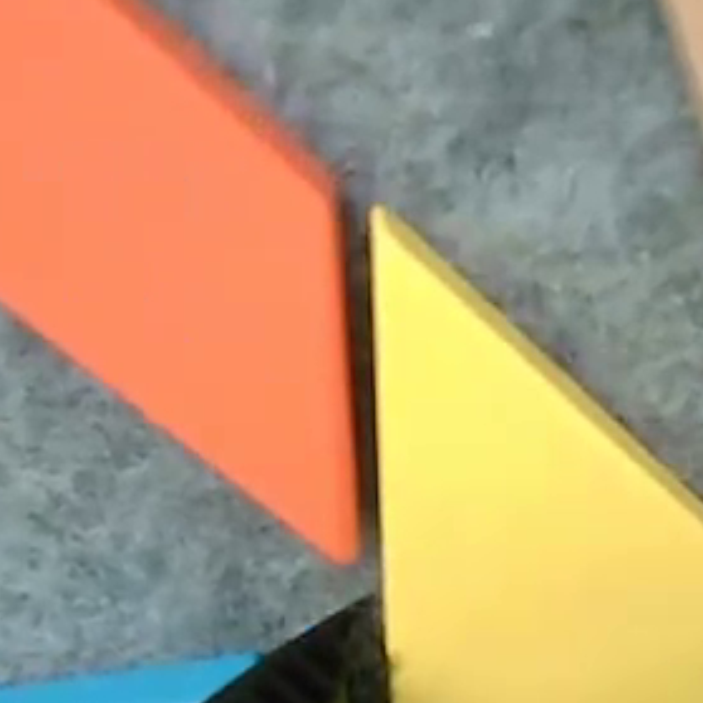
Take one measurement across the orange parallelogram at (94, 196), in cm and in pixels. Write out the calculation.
True span ≈ 2.5 cm
Edge pixels: (0, 300), (214, 66)
Span in the image = sqrt((214 - 0)^2 + (300 - 66)^2) = 317 px
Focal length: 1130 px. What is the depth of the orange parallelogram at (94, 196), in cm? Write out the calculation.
Distance = focal length * true span / span in the image = 1130 * 2.5 / 317 = 8.9 cm
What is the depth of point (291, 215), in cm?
8.8
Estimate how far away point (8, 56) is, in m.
0.08
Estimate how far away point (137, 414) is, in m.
0.11
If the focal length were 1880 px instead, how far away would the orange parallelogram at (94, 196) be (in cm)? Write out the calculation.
Distance = focal length * true span / span in the image = 1880 * 2.5 / 317 = 14.8 cm
